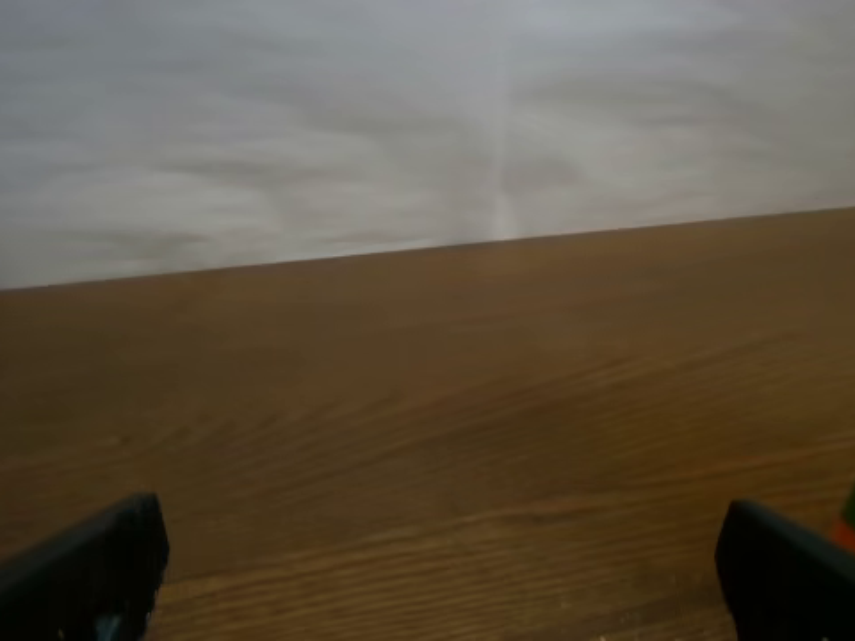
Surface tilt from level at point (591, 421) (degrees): 0 deg
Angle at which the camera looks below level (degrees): 30 deg
